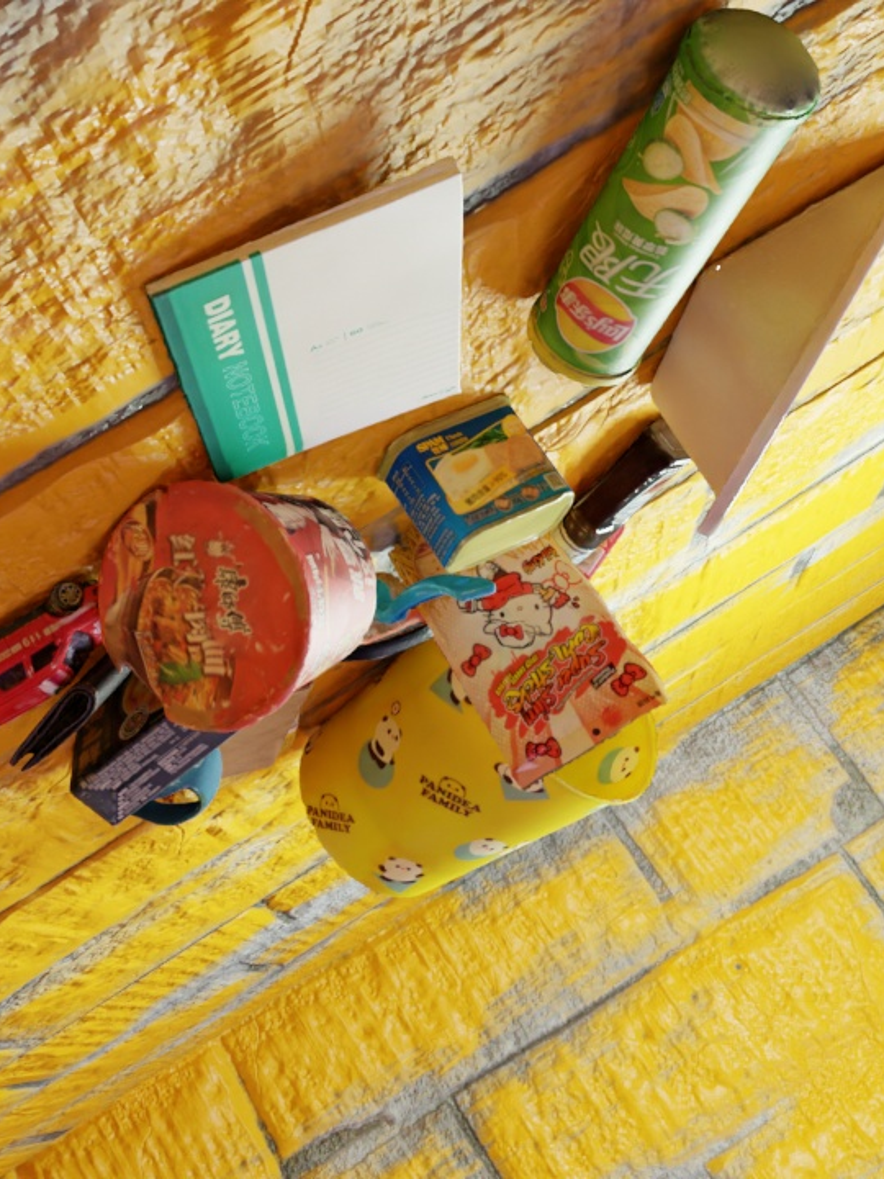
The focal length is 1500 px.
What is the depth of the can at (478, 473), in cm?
96.9
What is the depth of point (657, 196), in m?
0.754
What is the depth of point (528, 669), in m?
1.044
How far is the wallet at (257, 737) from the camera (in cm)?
113.9
